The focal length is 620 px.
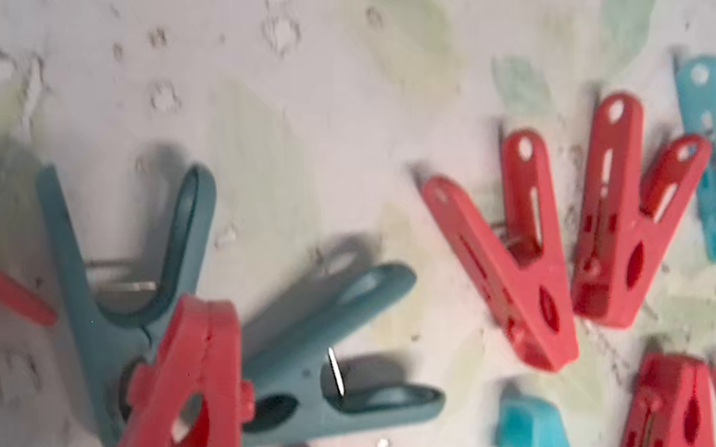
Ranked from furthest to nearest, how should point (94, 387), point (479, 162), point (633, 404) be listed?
point (633, 404) → point (479, 162) → point (94, 387)

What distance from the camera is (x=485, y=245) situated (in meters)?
0.15

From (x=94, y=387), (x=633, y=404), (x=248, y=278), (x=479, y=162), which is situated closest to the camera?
(x=94, y=387)

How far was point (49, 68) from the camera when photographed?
0.386 ft

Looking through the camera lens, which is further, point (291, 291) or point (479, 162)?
point (479, 162)

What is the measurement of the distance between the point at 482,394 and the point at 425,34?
87 mm

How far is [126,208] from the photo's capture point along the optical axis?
126mm

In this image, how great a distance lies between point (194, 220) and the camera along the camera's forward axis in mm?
119

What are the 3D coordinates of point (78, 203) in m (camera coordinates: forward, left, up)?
(0.121, 0.059, 0.004)

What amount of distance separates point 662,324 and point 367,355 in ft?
0.31

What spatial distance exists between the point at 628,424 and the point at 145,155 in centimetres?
15.1

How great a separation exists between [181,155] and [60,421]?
58mm

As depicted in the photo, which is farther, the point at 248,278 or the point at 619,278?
the point at 619,278

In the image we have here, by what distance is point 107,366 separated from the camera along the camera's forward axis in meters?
0.11

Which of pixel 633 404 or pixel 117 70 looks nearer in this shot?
pixel 117 70

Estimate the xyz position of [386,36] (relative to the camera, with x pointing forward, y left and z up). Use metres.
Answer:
(0.155, -0.005, 0.042)

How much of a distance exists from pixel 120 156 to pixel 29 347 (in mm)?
42

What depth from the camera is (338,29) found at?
0.488 feet

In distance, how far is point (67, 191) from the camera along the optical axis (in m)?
0.12

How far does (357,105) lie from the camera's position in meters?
0.15

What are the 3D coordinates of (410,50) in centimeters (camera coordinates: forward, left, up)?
(15.8, -1.1, 3.9)

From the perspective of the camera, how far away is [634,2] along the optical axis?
0.625ft

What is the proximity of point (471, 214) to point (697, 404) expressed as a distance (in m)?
0.09
